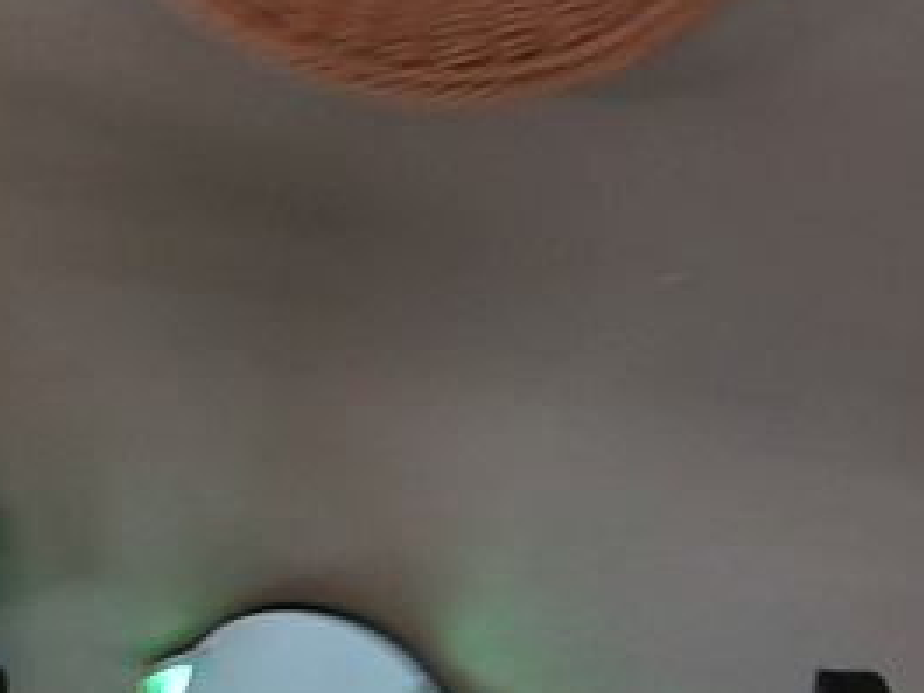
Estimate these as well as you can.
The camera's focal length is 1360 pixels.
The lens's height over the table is 53 centimeters.
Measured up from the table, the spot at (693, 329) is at 0 centimeters.
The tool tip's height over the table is 42 centimeters.
